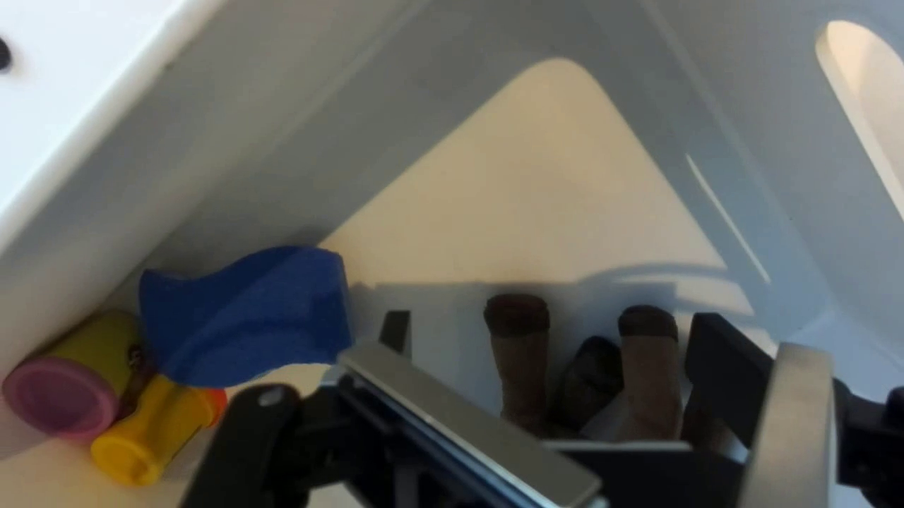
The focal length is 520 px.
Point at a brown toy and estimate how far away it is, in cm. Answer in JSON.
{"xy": [519, 375], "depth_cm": 26.8}
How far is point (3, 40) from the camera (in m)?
0.240
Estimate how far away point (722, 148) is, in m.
0.249
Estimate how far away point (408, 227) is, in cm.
27.9
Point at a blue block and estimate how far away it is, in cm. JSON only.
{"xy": [247, 318], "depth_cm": 29.5}
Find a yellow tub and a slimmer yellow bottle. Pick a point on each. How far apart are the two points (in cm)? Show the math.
Yellow tub: at (64, 395), depth: about 26.1 cm
Slimmer yellow bottle: at (152, 427), depth: about 28.2 cm
Difference across the image: about 3.9 cm
Depth difference = 28.2 - 26.1 = 2.1 cm
Distance = sqrt(difference across the image^2 + depth difference^2) = sqrt(3.9^2 + 2.1^2) = 4.4 cm
